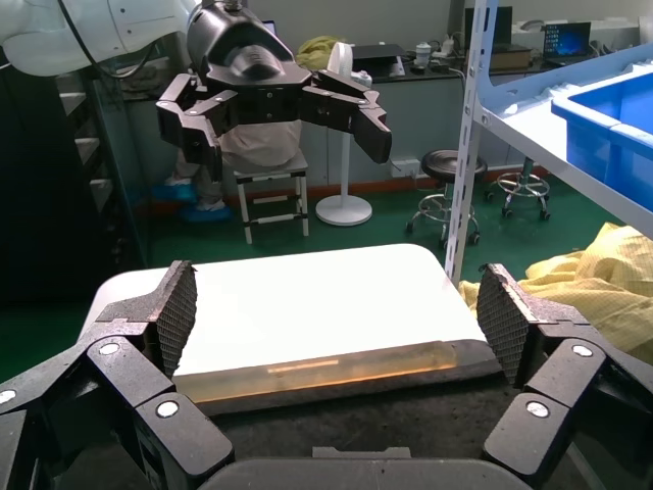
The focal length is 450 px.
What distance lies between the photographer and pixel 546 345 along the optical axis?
0.369 ft

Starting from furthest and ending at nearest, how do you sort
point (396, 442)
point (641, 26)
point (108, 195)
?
point (641, 26), point (108, 195), point (396, 442)

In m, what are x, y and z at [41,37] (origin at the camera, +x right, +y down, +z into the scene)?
(-0.329, -0.240, 0.501)

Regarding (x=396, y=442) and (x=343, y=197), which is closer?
(x=396, y=442)

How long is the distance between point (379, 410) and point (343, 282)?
0.892ft

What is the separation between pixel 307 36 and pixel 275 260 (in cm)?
231.6

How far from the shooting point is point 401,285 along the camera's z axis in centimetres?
74.1

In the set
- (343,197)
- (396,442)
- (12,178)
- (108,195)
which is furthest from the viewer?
(343,197)

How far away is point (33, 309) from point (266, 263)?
1853 millimetres

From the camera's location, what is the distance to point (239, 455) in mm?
458

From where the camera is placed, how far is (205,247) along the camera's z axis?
7.893 ft

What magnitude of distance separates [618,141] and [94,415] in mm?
416

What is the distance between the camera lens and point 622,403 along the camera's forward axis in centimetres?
9.4

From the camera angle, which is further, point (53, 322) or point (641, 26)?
point (641, 26)

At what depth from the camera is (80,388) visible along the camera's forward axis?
0.094 meters

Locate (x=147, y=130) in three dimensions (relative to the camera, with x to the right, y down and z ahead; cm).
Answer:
(-98.5, -63.1, 241.8)

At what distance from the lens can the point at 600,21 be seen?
9.788ft

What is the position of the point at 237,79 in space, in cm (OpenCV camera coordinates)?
(-6.4, -11.9, 31.8)

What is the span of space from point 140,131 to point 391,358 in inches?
89.62

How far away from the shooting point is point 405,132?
2.757 meters

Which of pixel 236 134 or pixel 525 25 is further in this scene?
pixel 525 25

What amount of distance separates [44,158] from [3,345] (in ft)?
2.830

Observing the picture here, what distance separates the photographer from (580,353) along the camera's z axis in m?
0.102
